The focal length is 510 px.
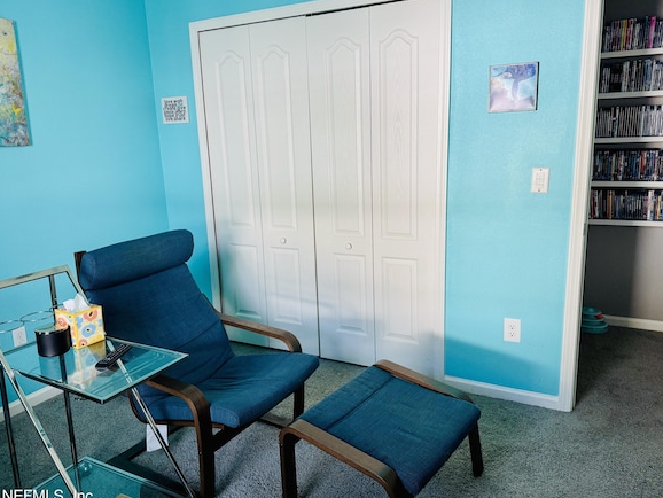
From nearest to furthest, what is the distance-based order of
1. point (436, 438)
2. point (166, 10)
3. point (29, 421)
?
point (436, 438), point (29, 421), point (166, 10)

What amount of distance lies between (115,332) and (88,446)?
2.04 ft

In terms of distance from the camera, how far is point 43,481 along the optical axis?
2069mm

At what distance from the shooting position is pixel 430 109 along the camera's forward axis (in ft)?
8.27

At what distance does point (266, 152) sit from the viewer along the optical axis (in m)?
3.02

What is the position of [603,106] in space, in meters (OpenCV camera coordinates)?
(1.74, -0.92, 3.32)

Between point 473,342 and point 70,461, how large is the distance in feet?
6.51

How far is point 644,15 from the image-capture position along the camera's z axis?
3.15 m

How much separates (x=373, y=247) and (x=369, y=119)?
687mm

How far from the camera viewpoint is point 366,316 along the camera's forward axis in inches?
117

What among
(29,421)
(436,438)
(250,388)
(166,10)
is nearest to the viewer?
(436,438)

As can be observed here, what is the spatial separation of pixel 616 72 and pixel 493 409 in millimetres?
2199

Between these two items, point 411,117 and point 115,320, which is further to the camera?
point 411,117

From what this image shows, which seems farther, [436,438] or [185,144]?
[185,144]

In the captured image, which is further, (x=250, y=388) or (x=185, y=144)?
(x=185, y=144)

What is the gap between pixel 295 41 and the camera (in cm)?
278

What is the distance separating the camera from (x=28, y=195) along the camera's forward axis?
8.44ft

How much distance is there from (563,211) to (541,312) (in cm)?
50

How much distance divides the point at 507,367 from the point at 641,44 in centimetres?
213

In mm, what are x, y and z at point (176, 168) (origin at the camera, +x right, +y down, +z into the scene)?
(-1024, -533, 3335)

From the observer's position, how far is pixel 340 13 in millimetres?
2635

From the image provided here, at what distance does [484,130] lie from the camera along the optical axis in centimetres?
241

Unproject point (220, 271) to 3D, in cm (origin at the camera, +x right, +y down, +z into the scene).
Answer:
(-74, 15, 338)
